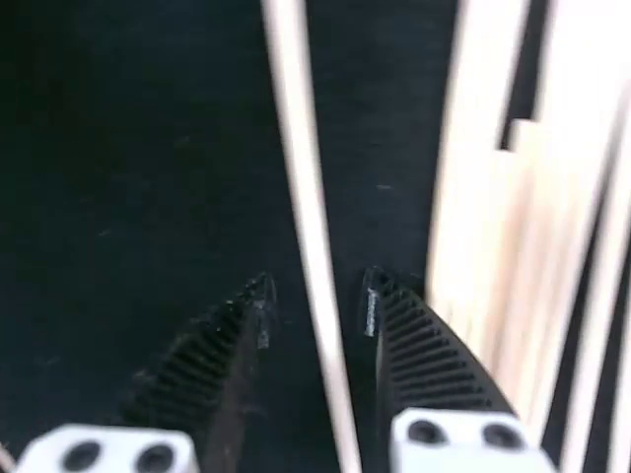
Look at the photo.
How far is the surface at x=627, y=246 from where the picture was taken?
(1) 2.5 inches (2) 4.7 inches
2
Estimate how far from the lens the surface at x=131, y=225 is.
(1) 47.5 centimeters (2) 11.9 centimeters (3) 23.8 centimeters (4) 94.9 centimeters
2
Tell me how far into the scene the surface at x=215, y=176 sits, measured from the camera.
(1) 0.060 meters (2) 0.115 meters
2
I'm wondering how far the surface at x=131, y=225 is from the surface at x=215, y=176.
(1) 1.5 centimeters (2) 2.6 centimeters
2
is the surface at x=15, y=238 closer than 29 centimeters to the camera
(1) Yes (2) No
1
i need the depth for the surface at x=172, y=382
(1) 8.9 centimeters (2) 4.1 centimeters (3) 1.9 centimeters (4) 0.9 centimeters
1
